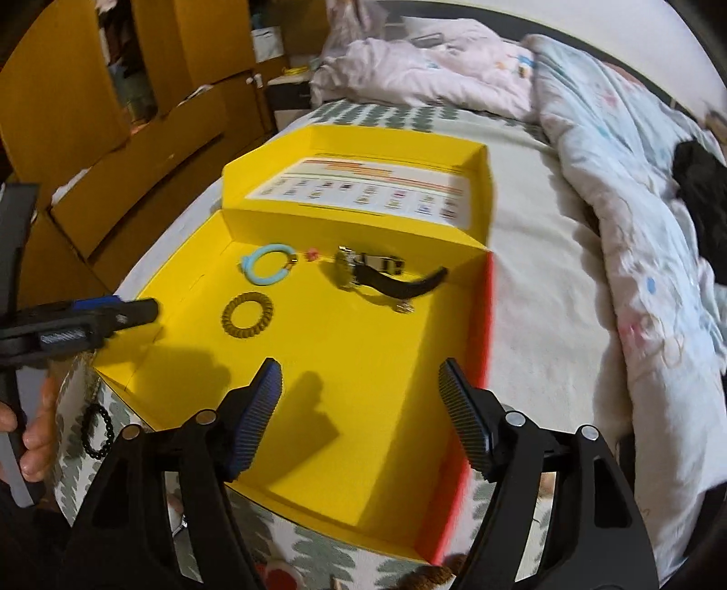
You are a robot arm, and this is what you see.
Estimate the distance between the camera and the point at <285, 118>. Reply in plain English.

The scene depth at the point at <285, 118> is 1349 mm.

What depth would a depth sensor at the camera report for the point at <473, 97>? Reply in plain English.

Seen from the camera, the point at <473, 97> lies at a depth of 580 mm.

Please tell me the depth of the point at <516, 165> as seen from the camera. Reply in plain English.

Relative to the camera, the point at <516, 165> sits at a depth of 445 mm.

Is the point at <303, 371> more than 480 mm from where the picture was taken? (Y/N)

N

What is the distance between the camera and the point at <140, 395>? Reply in plain English.

From where the picture was taken, the point at <140, 395> is about 211 mm away.

Estimate how far from the lens the point at <473, 264> is. Reply in plain English.

From the viewpoint of this photo, the point at <473, 264> is 259 mm away.

Checking: how far is the point at <450, 78> from my camera right now? Reply in plain English.

The camera is separated from the point at <450, 78> by 577 mm.

How far would I have to move to get from the point at <450, 78> to the point at <140, 395> in a straight line? Reply in plain English.

The actual distance between the point at <450, 78> and the point at <140, 395> is close to 917 mm.

